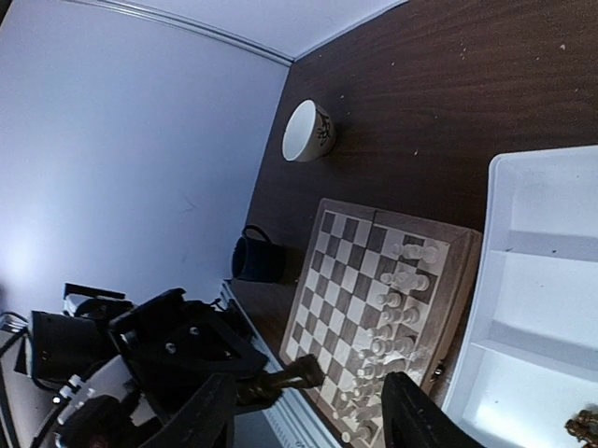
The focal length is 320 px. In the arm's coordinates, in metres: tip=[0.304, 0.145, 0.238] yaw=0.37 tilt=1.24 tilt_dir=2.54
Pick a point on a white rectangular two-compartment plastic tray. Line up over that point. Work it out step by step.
White rectangular two-compartment plastic tray: at (526, 375)
Spot straight below the gripper: (541, 350)
Offset right in the picture ≈ -0.017 m
Offset up in the picture ≈ -0.019 m
Picture right, in the arm's axes = (cos(yaw), sin(yaw)) = (cos(0.37), sin(0.37)) = (0.932, 0.362)
Picture up, in the arm's axes = (-sin(yaw), cos(yaw)) = (-0.362, 0.932)
Move = offset right · picture right + offset up · picture up = -0.017 · (0.932, 0.362) + (-0.019) · (-0.362, 0.932) = (-0.009, -0.024) m
New position = tip + move = (0.304, 0.145) + (-0.009, -0.024) = (0.295, 0.121) m
Length of the move = √((-0.009)² + (-0.024)²) = 0.026 m
Lined up before the move (within 0.02 m)? 0.026 ≥ 0.02, so no
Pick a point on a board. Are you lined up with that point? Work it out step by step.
Board: at (353, 238)
Spot straight below the gripper: (541, 350)
Offset right in the picture ≈ -0.202 m
Offset up in the picture ≈ 0.179 m
Picture right, in the arm's axes = (cos(yaw), sin(yaw)) = (cos(0.37), sin(0.37)) = (0.932, 0.362)
Picture up, in the arm's axes = (-sin(yaw), cos(yaw)) = (-0.362, 0.932)
Move = offset right · picture right + offset up · picture up = -0.202 · (0.932, 0.362) + 0.179 · (-0.362, 0.932) = (-0.253, 0.094) m
New position = tip + move = (0.304, 0.145) + (-0.253, 0.094) = (0.051, 0.239) m
Length of the move = √((-0.253)² + 0.094²) = 0.270 m
Lined up (within 0.02 m)? 0.270 ≥ 0.02, so no
